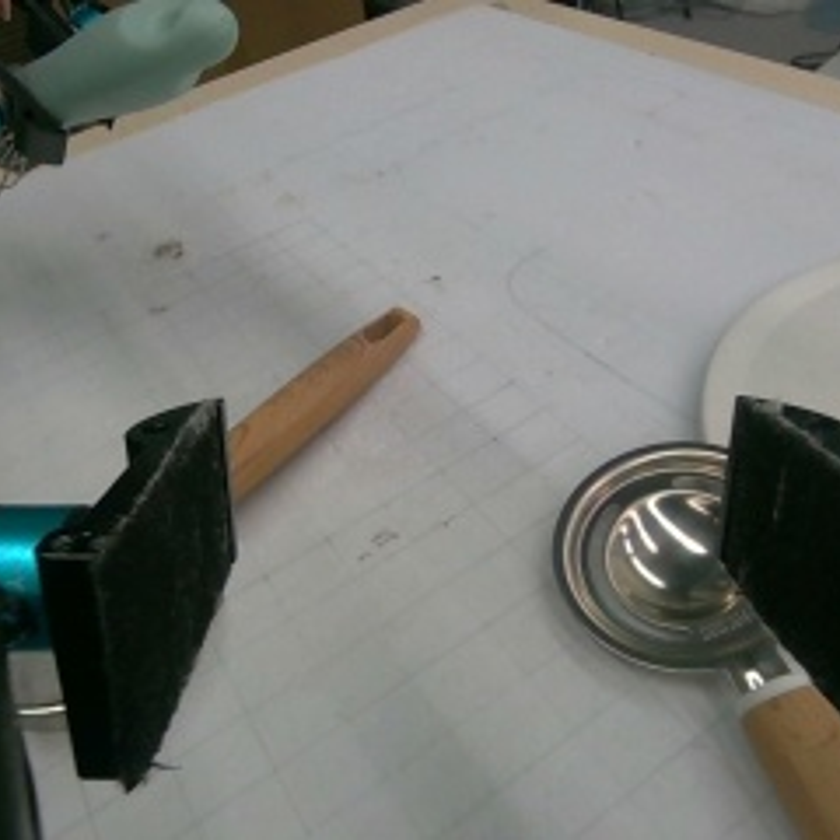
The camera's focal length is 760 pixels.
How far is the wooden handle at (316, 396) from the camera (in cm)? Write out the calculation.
Real size ≈ 2.1 cm
Opposite edges: (298, 376), (335, 418)
Apparent size = √((335 - 298)² + (418 - 376)²) = 56 px
Depth = focal length · real size / apparent size = 760 · 2.1 / 56 = 28.5 cm
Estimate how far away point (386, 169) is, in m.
0.440
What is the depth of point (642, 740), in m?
0.196
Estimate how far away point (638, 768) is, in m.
0.191
